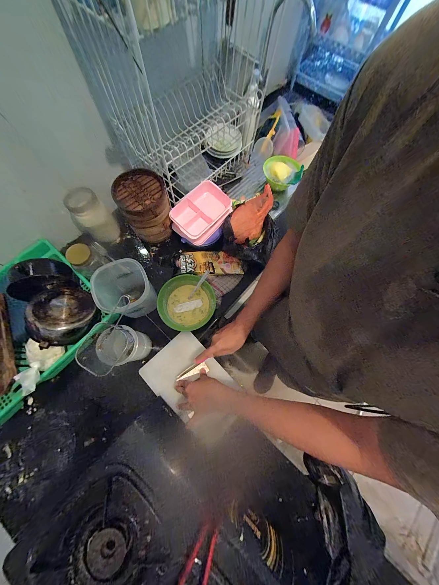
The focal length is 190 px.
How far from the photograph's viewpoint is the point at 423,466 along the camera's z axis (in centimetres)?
20.8

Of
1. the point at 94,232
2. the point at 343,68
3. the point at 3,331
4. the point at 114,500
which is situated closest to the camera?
the point at 114,500

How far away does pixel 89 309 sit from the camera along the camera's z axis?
0.535 meters

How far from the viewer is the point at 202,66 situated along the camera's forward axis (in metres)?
0.604

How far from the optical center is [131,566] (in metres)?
0.368

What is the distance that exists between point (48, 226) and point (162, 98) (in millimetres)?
570

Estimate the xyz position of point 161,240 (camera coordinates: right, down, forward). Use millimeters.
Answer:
(-209, -187, 685)

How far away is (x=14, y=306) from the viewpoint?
20.45 inches

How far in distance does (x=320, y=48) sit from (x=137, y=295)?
137.2cm

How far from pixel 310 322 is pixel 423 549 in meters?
1.861

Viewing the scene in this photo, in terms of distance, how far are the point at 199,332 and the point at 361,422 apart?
0.400m

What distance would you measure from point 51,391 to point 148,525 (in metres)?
0.436

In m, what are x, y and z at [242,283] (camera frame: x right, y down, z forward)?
(0.075, -0.028, 0.611)

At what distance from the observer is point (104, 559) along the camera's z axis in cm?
37.2

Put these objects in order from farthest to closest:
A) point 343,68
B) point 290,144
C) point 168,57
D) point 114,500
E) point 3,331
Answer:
point 343,68 > point 290,144 > point 3,331 > point 168,57 > point 114,500

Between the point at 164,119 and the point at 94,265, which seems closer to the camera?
the point at 94,265

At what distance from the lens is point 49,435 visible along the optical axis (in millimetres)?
530

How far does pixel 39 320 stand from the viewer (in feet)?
1.522

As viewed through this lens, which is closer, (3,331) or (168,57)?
(168,57)

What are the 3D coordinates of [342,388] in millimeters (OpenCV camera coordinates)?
(225, 175, 348)

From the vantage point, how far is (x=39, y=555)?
1.196ft

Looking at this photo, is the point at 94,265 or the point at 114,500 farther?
the point at 94,265

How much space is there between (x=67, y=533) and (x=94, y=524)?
0.050m
